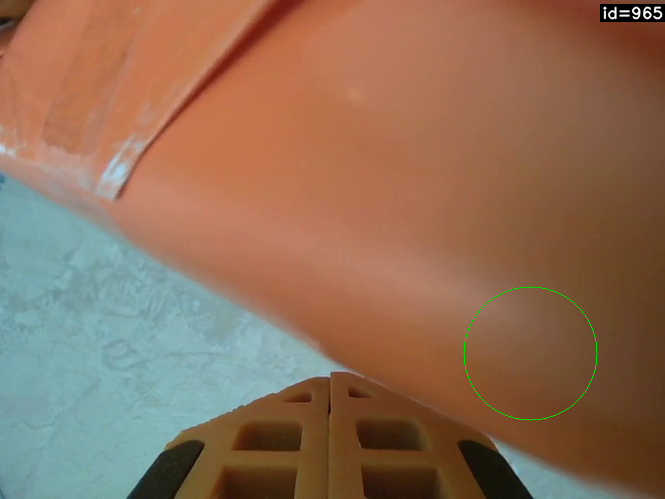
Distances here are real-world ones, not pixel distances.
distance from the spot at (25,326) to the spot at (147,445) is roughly 0.204 meters
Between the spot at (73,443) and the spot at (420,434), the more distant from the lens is the spot at (73,443).
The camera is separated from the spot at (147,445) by 0.240 meters.
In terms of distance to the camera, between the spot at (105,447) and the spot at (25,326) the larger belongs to the spot at (25,326).
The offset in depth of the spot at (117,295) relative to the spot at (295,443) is 0.225 meters.
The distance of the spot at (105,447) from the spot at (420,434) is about 0.266 meters.
